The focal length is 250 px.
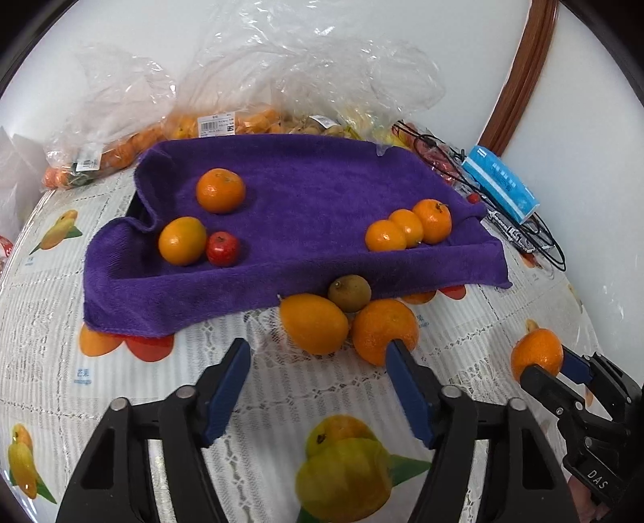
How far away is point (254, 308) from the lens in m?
0.150

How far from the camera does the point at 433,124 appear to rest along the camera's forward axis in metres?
0.460

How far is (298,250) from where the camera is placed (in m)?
0.190

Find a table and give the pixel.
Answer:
(48, 363)

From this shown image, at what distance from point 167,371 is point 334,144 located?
299mm

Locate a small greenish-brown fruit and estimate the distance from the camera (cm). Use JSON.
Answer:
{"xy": [350, 293], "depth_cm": 14.3}

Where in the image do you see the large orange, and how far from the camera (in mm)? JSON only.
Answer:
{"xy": [384, 330], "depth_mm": 132}

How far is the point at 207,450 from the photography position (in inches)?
3.85

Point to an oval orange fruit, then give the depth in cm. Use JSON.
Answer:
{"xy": [313, 328], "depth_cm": 13.0}

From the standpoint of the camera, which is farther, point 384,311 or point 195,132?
point 195,132

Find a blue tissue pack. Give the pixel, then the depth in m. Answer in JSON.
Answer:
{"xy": [502, 187], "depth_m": 0.321}

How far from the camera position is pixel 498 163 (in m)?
0.318

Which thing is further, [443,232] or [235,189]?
[443,232]

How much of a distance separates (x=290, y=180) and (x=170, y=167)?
5.12 inches

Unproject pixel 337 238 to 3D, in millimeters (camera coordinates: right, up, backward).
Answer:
(16, 35, -207)

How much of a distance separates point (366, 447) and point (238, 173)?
0.275m

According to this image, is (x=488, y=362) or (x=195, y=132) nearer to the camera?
(x=488, y=362)

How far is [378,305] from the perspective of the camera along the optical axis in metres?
0.143

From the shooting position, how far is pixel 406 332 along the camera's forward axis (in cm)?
13.4

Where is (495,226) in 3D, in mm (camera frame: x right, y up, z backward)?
(285, 85, -317)

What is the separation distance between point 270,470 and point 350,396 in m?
0.064

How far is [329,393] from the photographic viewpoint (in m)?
0.132

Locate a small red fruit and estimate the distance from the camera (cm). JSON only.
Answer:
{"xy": [222, 249], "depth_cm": 15.4}
